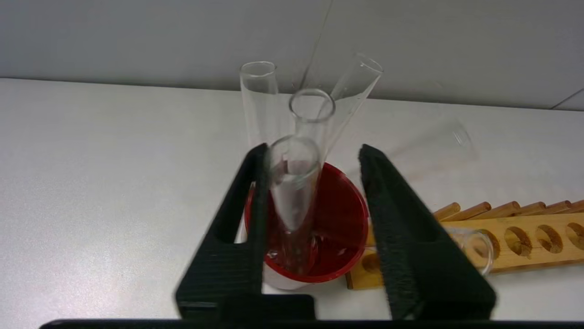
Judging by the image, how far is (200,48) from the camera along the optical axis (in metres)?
0.289

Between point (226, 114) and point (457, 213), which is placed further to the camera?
point (226, 114)

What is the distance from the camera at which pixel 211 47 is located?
11.38 inches

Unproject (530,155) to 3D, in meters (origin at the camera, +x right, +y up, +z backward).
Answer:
(0.321, 0.009, -0.386)

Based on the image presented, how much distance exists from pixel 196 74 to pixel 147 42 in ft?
0.185

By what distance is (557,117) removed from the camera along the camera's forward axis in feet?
1.440

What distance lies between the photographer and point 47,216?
23.9 centimetres

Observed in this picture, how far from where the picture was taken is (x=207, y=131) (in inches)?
12.03

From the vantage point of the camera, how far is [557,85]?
0.396m

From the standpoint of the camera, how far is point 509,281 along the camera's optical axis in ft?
0.966

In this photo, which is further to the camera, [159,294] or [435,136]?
[435,136]

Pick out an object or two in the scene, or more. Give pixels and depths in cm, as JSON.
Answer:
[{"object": "cup", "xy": [340, 220], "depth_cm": 21.5}]

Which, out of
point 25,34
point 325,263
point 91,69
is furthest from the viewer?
point 91,69

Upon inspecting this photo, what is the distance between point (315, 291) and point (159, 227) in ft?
0.475

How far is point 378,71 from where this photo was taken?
1.138ft

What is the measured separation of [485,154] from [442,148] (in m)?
0.062

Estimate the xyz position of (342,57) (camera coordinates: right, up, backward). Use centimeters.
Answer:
(5.9, 11.5, -32.3)

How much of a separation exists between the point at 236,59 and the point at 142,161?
0.454 ft
